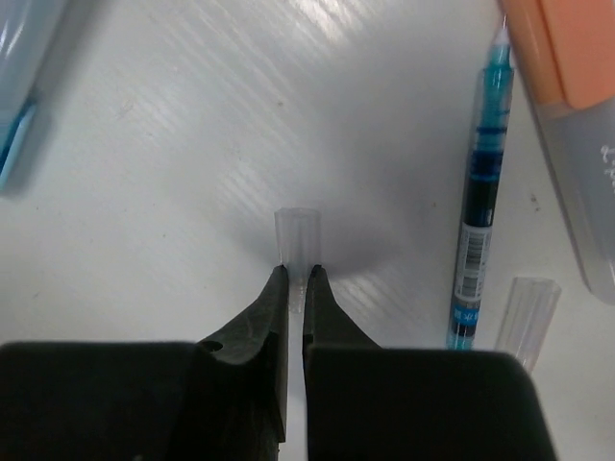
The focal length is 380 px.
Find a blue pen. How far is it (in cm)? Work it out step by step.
Position in the image: (479, 206)
Edges: (465, 182), (497, 186)
Size in the image = sqrt((497 - 465)^2 + (186 - 182)^2) = 32 px
Actual size: about 1.0 cm
Distance from the camera = focal length * actual size / size in the image = 380 * 1.0 / 32 = 11.9 cm
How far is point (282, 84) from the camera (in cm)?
12.4
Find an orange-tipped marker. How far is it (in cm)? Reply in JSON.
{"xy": [567, 96], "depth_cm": 10.2}
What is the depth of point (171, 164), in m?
0.139
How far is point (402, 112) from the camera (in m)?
0.124
